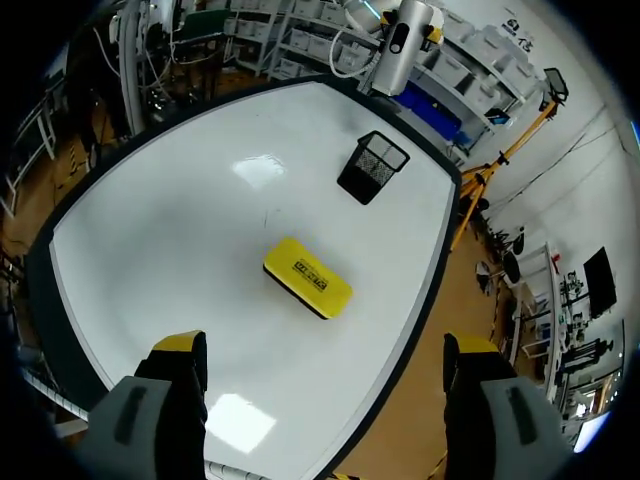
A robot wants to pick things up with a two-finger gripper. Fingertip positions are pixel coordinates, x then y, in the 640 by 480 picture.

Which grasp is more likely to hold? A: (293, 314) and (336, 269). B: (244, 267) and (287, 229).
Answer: A

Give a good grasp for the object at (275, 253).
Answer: [[288, 310], [322, 258]]

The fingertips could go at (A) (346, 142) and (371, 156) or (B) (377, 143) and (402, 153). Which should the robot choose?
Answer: A

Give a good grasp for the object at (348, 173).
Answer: [[354, 146], [396, 180]]

